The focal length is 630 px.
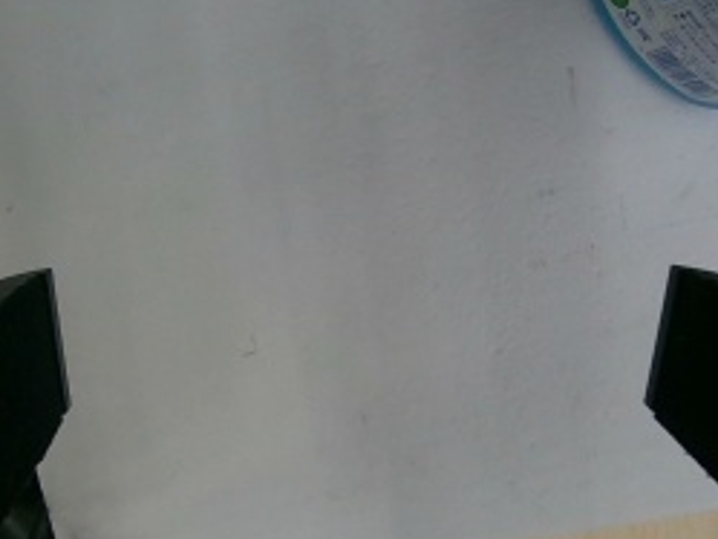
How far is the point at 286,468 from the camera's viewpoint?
0.25m

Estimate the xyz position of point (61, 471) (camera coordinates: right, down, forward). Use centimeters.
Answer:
(-12.1, 8.3, 24.5)

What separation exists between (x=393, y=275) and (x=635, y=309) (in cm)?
9.4

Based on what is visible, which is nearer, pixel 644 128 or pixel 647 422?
pixel 644 128

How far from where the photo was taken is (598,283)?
0.824 ft

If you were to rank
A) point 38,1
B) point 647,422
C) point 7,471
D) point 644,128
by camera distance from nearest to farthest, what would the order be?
1. point 7,471
2. point 38,1
3. point 644,128
4. point 647,422

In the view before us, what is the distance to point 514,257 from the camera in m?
0.25

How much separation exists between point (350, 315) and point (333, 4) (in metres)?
0.12

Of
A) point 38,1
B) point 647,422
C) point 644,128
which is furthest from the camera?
point 647,422

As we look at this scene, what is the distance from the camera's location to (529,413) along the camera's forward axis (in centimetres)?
25.8

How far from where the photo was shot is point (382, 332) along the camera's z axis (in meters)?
0.25

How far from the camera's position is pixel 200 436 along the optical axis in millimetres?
249

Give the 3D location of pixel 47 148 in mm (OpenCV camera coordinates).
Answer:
(-117, -46, 223)

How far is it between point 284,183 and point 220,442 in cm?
10.7

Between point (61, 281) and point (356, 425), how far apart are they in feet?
0.42

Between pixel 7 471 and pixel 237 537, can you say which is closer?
pixel 7 471

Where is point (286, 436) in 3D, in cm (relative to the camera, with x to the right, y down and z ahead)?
(-2.9, 6.7, 25.2)

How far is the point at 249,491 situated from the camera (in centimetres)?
25.5

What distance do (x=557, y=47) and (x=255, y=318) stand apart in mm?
150

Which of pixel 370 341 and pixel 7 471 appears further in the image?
pixel 370 341

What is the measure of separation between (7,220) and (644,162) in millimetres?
241

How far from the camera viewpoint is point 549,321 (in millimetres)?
252

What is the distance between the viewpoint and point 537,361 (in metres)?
0.26
